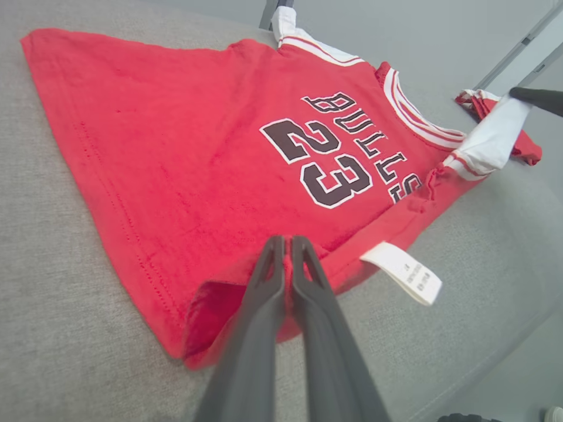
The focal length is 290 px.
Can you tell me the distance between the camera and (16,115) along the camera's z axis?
17.5 centimetres

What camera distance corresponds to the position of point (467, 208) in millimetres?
322

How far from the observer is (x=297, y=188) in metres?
0.23

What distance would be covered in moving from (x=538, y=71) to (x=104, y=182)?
146.9cm

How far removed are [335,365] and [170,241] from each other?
13.2cm

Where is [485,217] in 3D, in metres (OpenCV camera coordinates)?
(0.244, 0.007, 0.333)

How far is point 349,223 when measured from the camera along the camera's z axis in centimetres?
23.1

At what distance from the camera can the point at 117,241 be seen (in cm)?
15.5

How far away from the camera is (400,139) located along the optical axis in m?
0.33

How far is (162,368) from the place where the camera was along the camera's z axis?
139 millimetres

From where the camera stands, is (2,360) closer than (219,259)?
Yes

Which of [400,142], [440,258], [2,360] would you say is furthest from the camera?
[400,142]

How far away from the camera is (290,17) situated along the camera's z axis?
366 millimetres

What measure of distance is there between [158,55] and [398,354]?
11.73 inches

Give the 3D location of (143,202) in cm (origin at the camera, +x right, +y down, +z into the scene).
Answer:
(-8.0, -0.5, 17.2)

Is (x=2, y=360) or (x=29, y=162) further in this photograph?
(x=29, y=162)

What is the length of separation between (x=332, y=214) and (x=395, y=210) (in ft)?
0.19

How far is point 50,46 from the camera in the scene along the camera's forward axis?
198 millimetres

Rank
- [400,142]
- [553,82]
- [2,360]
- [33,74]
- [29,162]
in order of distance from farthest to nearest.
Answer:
[553,82], [400,142], [33,74], [29,162], [2,360]

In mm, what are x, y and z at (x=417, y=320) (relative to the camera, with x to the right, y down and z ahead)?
(108, 86, 219)

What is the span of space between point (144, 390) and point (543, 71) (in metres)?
1.50

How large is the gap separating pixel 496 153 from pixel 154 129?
314 mm
